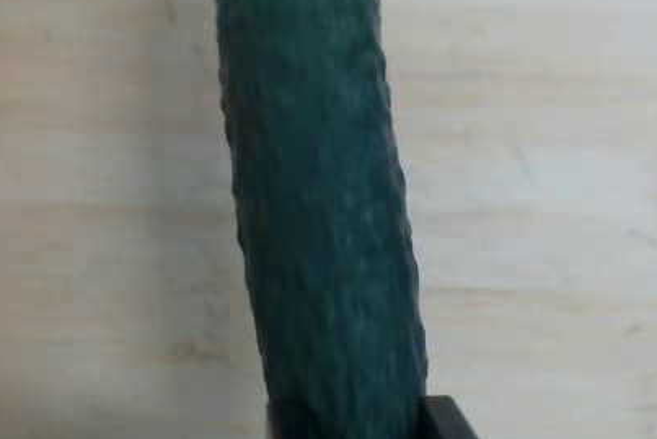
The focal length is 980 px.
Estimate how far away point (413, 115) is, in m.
0.314
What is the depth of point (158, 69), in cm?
31.6
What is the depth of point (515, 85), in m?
0.317
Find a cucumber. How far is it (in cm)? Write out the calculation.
Location: (320, 243)
Edges: (248, 289), (416, 266)
Size in pixels = sqrt((416 - 248)**2 + (289 - 266)**2) = 170 px
True size ~ 3.4 cm
Depth = focal length * true size / size in pixels = 980 * 3.4 / 170 = 19.6 cm
